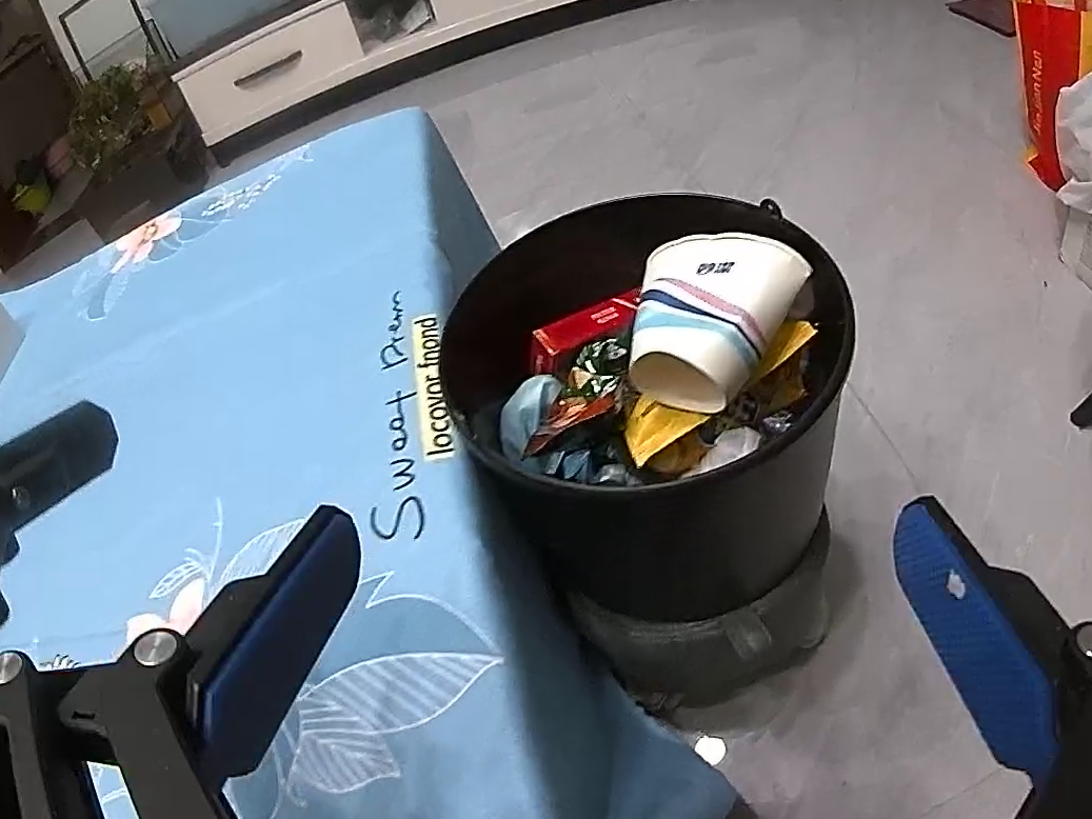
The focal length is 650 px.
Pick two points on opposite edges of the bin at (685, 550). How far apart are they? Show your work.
Real size ≈ 26.4 cm
Edge pixels: (619, 613), (664, 195)
Apparent size = √((664 − 619)² + (613 − 195)²) = 420 px
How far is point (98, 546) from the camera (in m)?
0.290
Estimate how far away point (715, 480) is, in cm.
25.4
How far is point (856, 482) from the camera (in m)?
0.693
